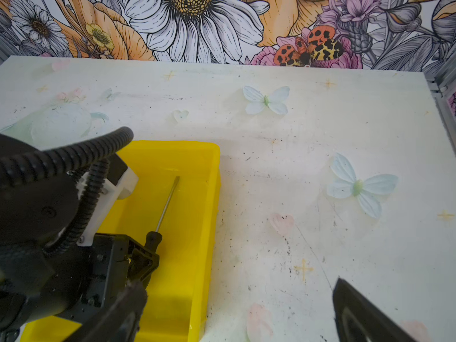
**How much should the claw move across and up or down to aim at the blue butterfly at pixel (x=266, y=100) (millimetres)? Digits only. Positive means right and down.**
(66, -43)

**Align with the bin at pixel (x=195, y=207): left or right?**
left

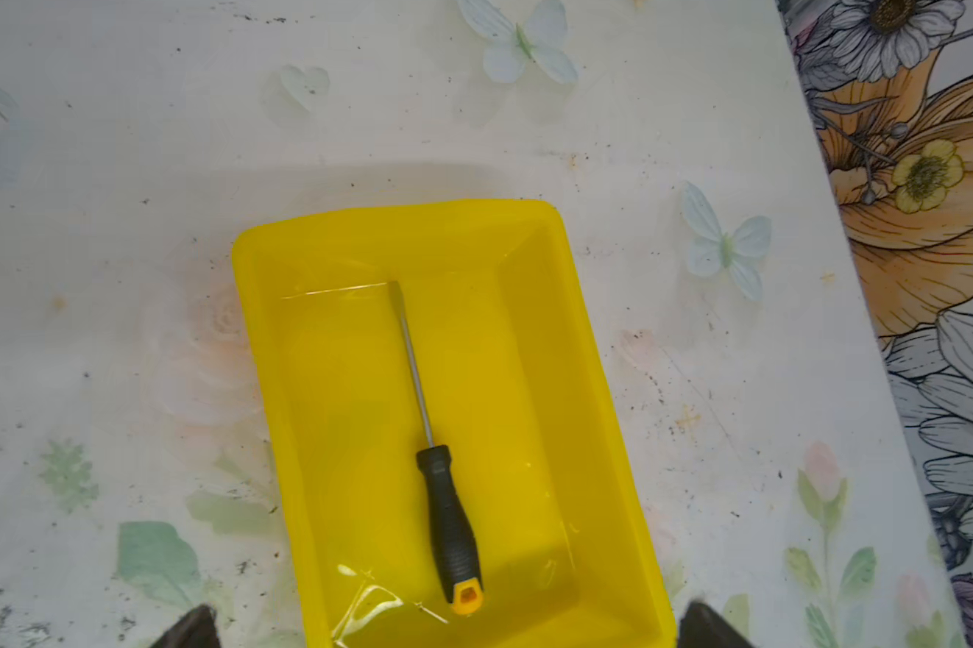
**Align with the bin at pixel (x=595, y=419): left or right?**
right

